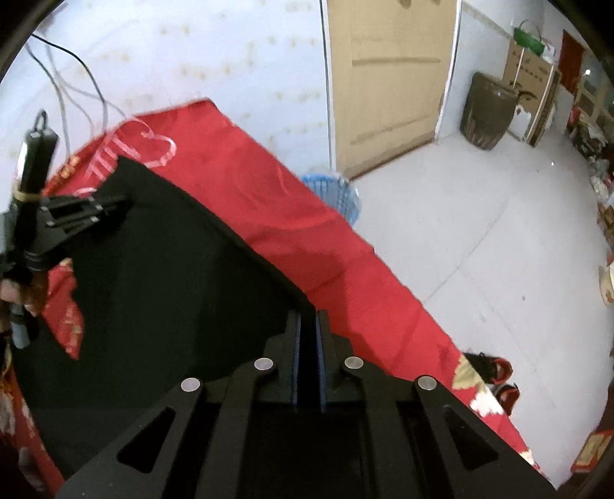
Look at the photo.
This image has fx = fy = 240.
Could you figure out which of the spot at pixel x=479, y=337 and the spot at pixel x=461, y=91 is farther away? spot at pixel x=461, y=91
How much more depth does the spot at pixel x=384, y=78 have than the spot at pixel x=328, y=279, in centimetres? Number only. 53.6
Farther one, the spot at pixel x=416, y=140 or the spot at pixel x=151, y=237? spot at pixel x=416, y=140
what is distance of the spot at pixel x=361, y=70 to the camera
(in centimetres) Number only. 61.2
